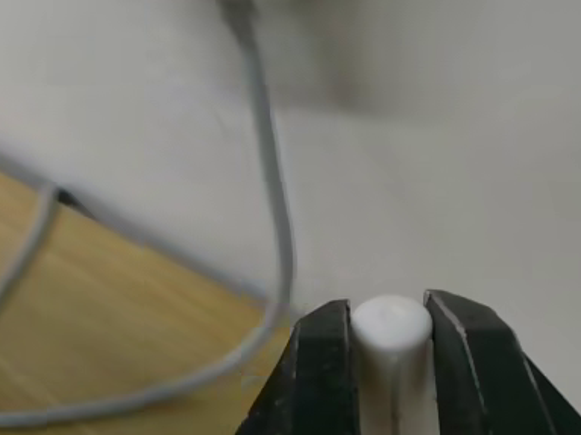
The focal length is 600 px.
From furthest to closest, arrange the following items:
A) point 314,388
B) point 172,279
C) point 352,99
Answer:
point 172,279 > point 352,99 > point 314,388

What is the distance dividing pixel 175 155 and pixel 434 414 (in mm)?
233

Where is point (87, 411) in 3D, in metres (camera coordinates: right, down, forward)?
(-0.094, 0.091, 0.276)

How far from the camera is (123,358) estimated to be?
30.1 centimetres

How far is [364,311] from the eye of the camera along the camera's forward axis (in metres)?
0.094

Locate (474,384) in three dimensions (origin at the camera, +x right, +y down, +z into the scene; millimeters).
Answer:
(22, 20, 69)

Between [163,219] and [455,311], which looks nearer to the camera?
[455,311]

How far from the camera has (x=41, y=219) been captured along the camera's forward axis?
39.3cm

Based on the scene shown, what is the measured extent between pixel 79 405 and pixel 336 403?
24.4 centimetres

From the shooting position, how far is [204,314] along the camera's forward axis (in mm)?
315

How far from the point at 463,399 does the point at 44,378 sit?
0.276m

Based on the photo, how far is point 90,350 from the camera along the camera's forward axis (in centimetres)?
30.8

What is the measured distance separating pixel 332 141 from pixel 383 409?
0.139m

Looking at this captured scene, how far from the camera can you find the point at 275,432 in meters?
0.066

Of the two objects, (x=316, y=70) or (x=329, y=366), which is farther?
(x=316, y=70)

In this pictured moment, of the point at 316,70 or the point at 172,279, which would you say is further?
the point at 172,279

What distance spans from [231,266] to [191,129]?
3.38 inches

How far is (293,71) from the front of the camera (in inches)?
8.31

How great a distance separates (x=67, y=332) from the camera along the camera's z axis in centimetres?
32.0

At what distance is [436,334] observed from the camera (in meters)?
0.090

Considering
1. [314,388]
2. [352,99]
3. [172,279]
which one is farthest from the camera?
[172,279]

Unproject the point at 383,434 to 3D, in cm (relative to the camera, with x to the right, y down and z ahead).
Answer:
(1.5, 3.6, 9.4)

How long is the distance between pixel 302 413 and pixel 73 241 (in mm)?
339
